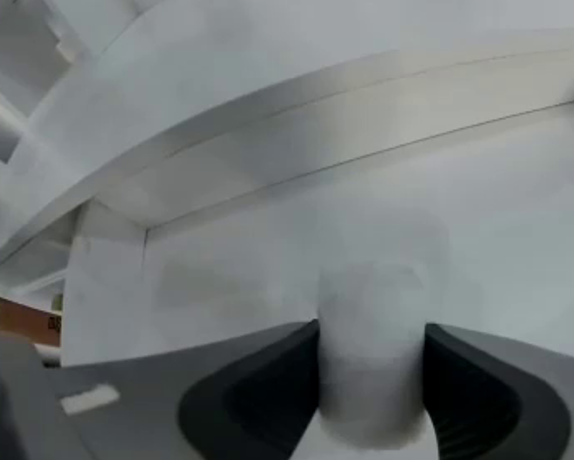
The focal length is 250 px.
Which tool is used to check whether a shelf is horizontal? A spirit level
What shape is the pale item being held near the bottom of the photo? Roughly a cylinder
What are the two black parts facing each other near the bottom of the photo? Gripper fingers
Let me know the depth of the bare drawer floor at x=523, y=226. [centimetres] approximately 14.1 cm
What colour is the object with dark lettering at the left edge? Reddish brown
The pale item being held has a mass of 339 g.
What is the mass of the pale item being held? The item has a mass of 339 g.
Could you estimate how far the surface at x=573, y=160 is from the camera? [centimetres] approximately 12.9 cm
